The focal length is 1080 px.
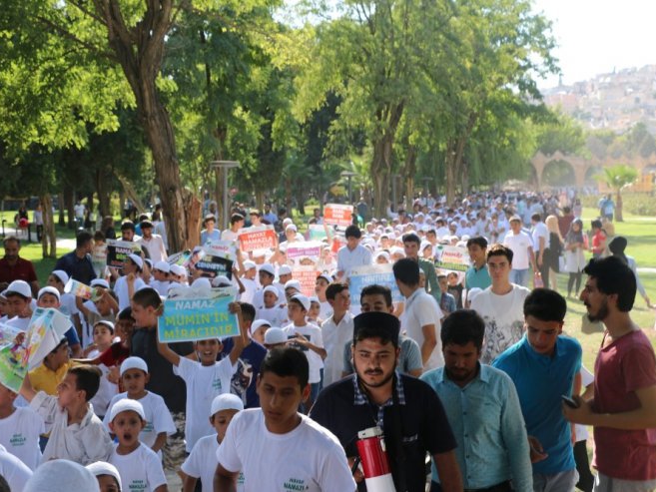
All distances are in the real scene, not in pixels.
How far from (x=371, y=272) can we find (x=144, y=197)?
221 ft

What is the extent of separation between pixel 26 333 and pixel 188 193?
10729 mm

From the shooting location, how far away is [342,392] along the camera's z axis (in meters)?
4.62

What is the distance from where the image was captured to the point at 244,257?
15566mm

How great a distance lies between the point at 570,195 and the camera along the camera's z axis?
7872cm

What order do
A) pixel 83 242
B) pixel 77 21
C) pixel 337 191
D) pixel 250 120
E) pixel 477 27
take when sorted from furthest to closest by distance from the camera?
pixel 337 191 > pixel 477 27 > pixel 250 120 > pixel 77 21 > pixel 83 242

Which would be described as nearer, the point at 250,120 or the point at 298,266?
the point at 298,266

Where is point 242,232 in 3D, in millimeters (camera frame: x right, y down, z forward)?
(-1233, -201, 15590)

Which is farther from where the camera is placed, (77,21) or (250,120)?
(250,120)

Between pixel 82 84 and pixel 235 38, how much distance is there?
6036mm

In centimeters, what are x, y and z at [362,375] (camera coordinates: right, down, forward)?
(15, 55, 459)

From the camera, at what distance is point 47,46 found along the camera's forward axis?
18041 millimetres

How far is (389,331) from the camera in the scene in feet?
15.3

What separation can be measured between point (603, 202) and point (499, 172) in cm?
2462

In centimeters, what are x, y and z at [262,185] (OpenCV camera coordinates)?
(-326, -301, 5362)

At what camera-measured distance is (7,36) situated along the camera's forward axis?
1695 cm

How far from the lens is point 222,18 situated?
60.8 feet

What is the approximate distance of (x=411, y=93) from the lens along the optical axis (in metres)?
36.5

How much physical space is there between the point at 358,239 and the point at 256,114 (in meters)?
20.2

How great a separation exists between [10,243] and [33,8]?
512cm

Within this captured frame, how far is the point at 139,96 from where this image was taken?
55.6ft

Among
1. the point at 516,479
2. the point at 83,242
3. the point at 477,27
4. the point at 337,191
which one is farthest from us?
the point at 337,191
